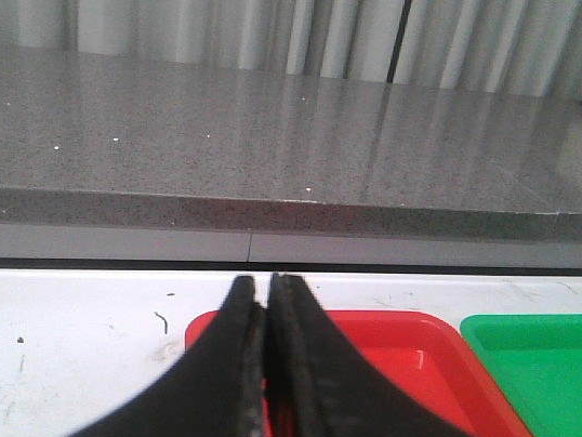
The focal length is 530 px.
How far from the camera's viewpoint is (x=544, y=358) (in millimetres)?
561

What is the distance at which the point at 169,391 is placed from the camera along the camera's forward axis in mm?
74

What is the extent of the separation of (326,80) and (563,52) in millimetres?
609

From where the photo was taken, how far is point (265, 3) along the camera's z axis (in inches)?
43.84

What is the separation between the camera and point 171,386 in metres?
0.075

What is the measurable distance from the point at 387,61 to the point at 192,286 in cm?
84.9

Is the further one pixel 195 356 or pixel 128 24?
pixel 128 24

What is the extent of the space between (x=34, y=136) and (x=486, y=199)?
22.54 inches

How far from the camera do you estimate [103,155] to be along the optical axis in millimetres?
634

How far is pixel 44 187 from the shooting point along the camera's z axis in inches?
21.15

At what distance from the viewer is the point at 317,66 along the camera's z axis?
1224 millimetres

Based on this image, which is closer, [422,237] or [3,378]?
[3,378]

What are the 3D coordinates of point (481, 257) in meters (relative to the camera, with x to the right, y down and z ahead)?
(0.243, 0.050, 0.693)

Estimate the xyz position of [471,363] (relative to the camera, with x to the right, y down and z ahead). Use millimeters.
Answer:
(161, 130, 492)

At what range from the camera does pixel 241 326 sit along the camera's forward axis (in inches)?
3.80

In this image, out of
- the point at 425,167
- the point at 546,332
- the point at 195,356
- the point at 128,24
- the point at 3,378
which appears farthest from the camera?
the point at 128,24

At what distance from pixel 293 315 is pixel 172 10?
1.102 meters

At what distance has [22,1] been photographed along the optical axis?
1003mm

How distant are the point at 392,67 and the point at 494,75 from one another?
0.842ft

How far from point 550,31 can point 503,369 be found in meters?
1.045

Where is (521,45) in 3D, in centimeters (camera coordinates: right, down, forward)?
(56.1, -42.1, 130.4)

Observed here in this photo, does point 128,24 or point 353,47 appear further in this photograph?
point 353,47

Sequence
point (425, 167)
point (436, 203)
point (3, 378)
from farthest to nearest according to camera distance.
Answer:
point (425, 167) > point (436, 203) > point (3, 378)
